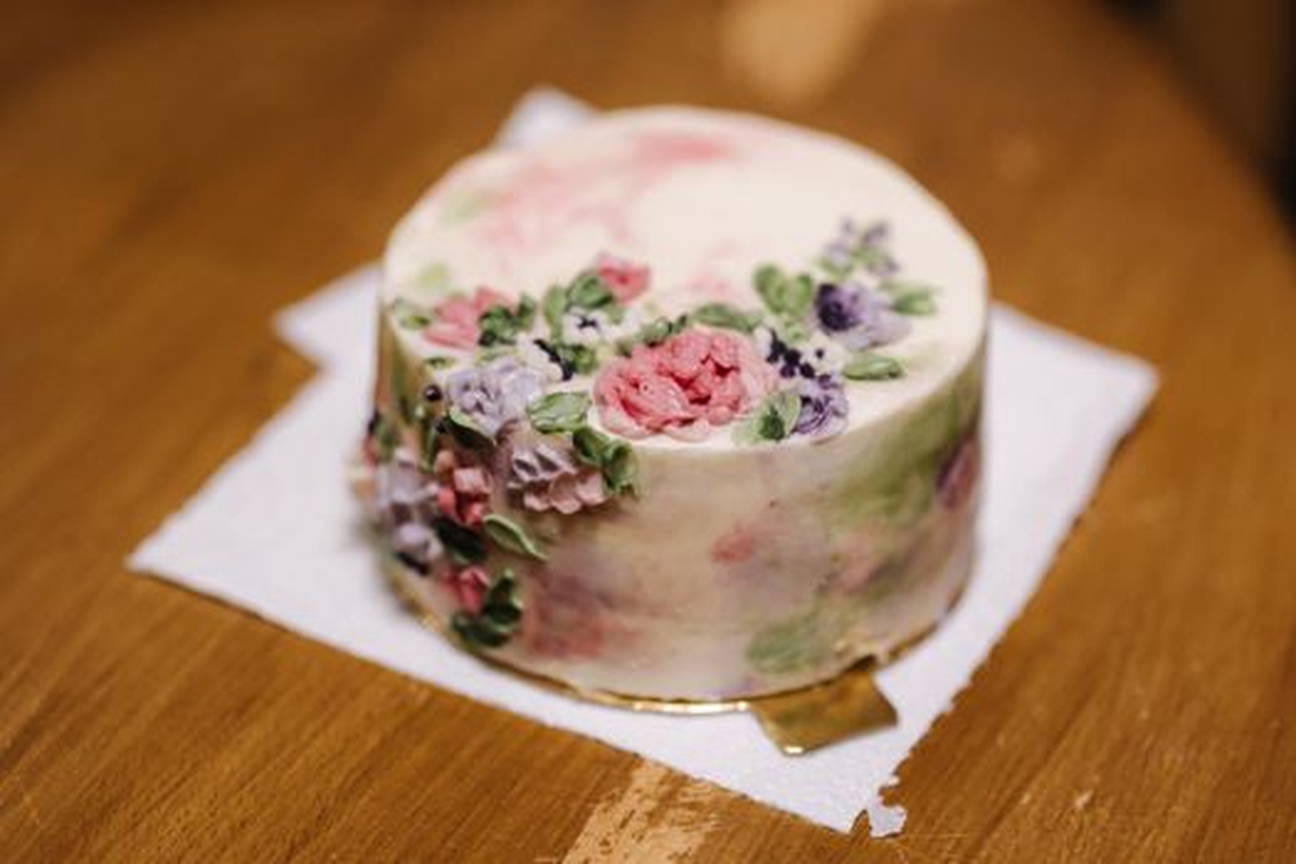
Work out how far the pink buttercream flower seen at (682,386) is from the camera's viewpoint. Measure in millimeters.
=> 689 millimeters
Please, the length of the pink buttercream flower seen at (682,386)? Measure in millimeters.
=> 44 millimeters
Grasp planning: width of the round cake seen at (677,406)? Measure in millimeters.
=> 157 millimeters
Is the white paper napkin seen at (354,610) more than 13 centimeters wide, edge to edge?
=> yes
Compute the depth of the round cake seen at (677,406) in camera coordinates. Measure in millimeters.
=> 682 millimeters
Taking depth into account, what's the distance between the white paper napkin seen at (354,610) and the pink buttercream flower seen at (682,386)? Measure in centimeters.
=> 12.4 centimeters
